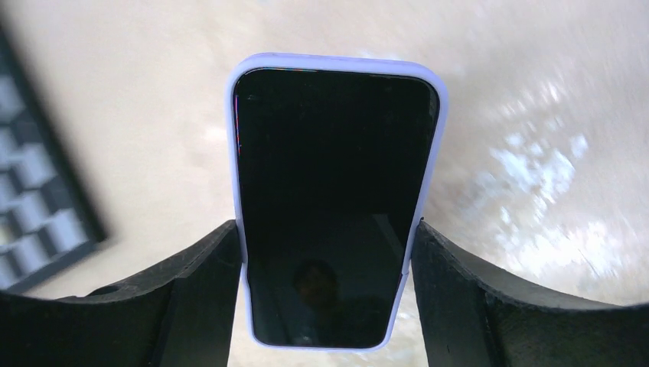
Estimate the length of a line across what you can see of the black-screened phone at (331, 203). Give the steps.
Actual size ≈ 7.3 cm
Edge pixels: (233, 197), (423, 210)
Size in pixels = sqrt((423 - 233)^2 + (210 - 197)^2) = 190 px
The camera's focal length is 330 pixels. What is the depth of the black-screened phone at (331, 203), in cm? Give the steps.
Distance from the camera = focal length * actual size / size in pixels = 330 * 7.3 / 190 = 12.7 cm
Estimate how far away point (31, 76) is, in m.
0.325
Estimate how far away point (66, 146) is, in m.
0.329
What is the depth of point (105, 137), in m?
0.312
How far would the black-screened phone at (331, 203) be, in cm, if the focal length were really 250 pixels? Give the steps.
Distance from the camera = focal length * actual size / size in pixels = 250 * 7.3 / 190 = 9.6 cm
